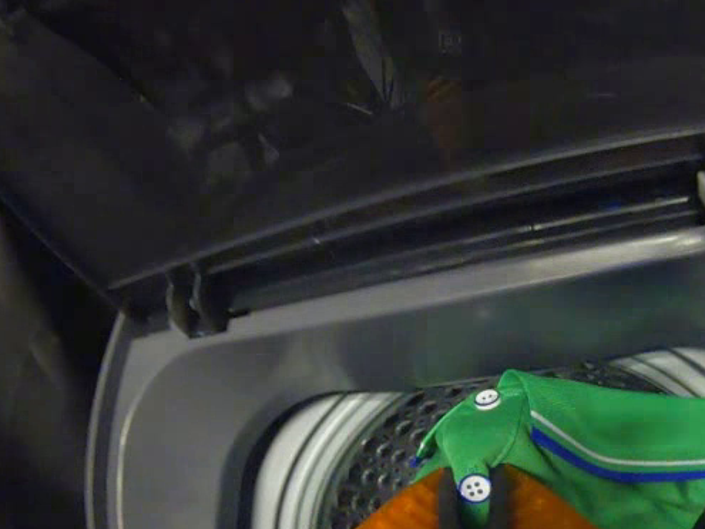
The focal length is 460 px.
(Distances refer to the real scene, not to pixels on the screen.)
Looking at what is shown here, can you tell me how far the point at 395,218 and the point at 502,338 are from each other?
0.194ft

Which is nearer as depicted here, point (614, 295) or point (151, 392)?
point (614, 295)

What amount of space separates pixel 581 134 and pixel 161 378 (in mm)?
190

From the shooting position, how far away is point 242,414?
202 mm

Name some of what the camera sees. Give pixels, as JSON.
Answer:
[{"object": "green polo shirt", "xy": [624, 454]}, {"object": "perforated metal drum wall", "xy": [376, 454]}]

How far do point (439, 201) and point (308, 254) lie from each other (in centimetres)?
5.3

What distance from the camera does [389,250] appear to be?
0.514ft

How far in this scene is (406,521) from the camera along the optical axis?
105 millimetres

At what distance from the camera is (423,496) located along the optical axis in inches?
4.56

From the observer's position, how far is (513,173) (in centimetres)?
13.1

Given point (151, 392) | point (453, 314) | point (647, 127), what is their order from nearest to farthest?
point (647, 127) → point (453, 314) → point (151, 392)

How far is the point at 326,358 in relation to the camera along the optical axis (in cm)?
17.5

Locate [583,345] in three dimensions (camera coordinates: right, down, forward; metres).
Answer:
(0.080, 0.033, 0.145)

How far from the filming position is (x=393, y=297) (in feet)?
0.490

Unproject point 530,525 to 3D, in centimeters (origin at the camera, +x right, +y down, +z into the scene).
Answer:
(4.1, 7.8, 9.3)

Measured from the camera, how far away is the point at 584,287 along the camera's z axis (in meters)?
0.123

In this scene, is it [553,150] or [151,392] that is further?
[151,392]

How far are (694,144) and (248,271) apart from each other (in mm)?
164
